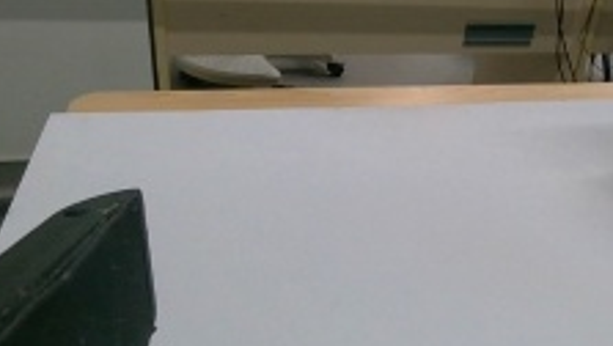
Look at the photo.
Q1. depth of the spot at pixel (31, 45)
Give it in m. No need to be exact. Number only.
A1. 1.4

Q2. depth of the spot at pixel (48, 45)
Give it in m. No need to be exact. Number only.
A2. 1.4

Q3. depth of the spot at pixel (551, 201)
Give it in m. No need to be exact. Number only.
A3. 0.4

Q4. depth of the spot at pixel (207, 105)
Give it in m. No need to be exact. Number only.
A4. 0.5

Q5. depth of the spot at pixel (270, 53)
Give it in m. No need to be exact. Number only.
A5. 1.5

Q6. depth of the spot at pixel (507, 1)
Give it in m. No need to be exact. Number only.
A6. 1.6

